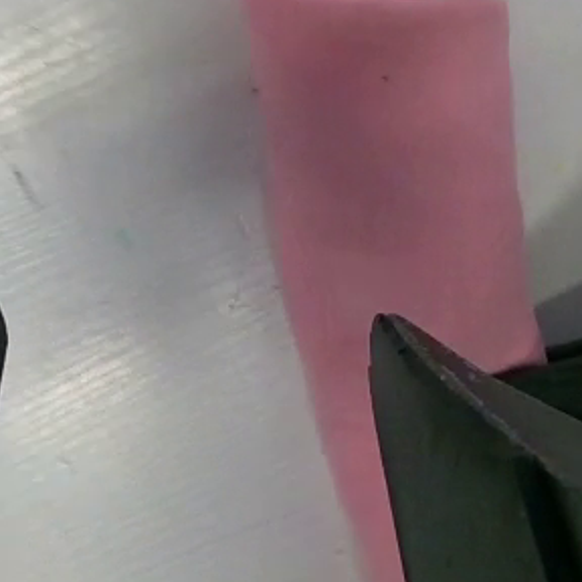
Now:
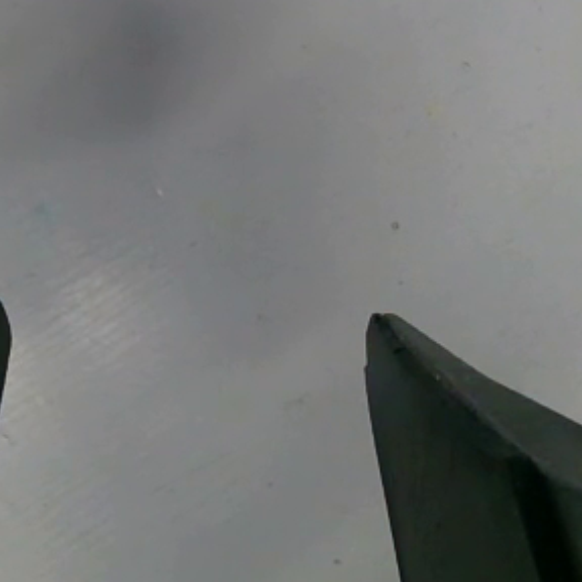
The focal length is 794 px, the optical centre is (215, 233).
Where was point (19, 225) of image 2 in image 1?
[98, 249]
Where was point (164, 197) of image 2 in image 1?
[252, 234]
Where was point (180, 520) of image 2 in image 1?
[240, 575]
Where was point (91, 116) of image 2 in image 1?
[182, 143]
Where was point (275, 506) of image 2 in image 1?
[345, 575]
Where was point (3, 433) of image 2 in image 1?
[64, 459]
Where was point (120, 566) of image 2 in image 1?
out of view
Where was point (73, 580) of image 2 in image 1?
out of view
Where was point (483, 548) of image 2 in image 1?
on the gripper
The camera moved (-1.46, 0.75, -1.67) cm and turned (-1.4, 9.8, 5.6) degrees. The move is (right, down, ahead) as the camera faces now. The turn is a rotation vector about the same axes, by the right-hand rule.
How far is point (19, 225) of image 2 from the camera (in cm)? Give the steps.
Same point in image 1: (98, 249)
Lens distortion: small
Corrected for the turn = (98, 249) rotated by (1.4, -9.8, -5.6) degrees = (-44, 248)
Disparity in x = -44 - 19 = -63 px
Pixels from centre = -44 - 215 = -259 px
Depth = (focal length · move right - pixels from centre · move ahead) / disparity = (794 · (-1.46) - (-259) · (-1.67)) / (-63) = (-1159.24 - 432.53) / (-63) = -1591.77 / (-63) = 25.3 cm
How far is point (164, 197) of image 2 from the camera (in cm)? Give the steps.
Same point in image 1: (252, 234)
Lens distortion: small
Corrected for the turn = (252, 234) rotated by (1.4, -9.8, -5.6) degrees = (115, 218)
Disparity in x = 115 - 164 = -49 px
Pixels from centre = 115 - 215 = -100 px
Depth = (focal length · move right - pixels from centre · move ahead) / disparity = (794 · (-1.46) - (-100) · (-1.67)) / (-49) = (-1159.24 - 167) / (-49) = -1326.24 / (-49) = 27.1 cm
